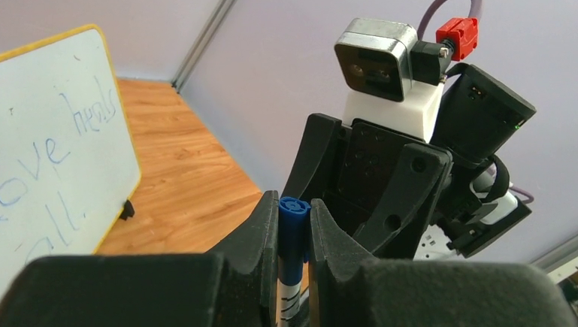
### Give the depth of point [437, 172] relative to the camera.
160 millimeters

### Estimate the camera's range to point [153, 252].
558 millimeters

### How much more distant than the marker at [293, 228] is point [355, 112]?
85 millimeters

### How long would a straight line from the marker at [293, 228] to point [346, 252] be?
44 millimeters

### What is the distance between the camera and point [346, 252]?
82 millimeters

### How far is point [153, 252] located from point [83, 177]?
185 millimeters

